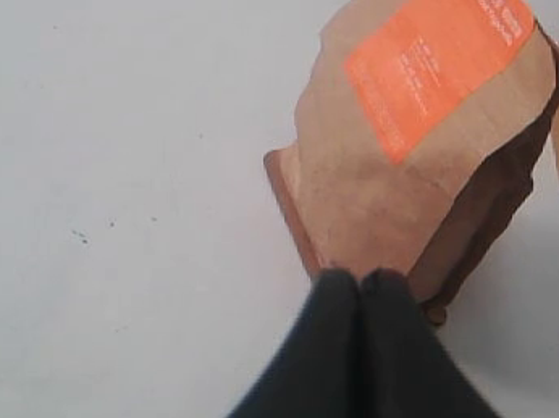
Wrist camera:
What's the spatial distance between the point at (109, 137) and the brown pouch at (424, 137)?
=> 18.2 cm.
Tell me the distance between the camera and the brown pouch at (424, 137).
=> 32.6 cm.
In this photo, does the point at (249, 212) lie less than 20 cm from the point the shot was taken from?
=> No.
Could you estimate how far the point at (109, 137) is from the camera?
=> 42.8 cm.
